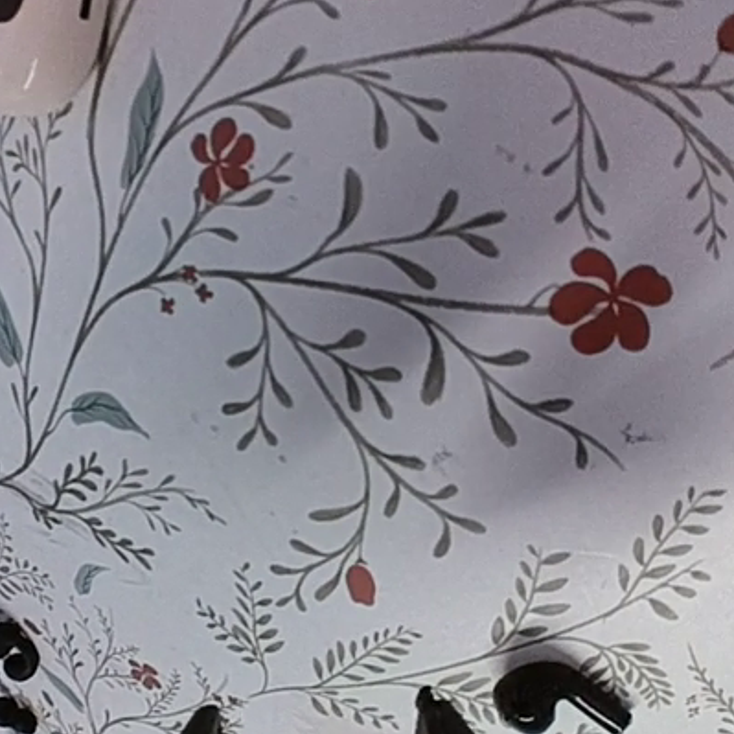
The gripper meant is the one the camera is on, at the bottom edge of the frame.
The off-center distance of the glossy black earbud at x=527, y=696 from the gripper centerline is 1.8 in right.
Along the gripper's pointing direction, the glossy black earbud at x=527, y=696 lies ahead of the fingertips by 0.8 in.
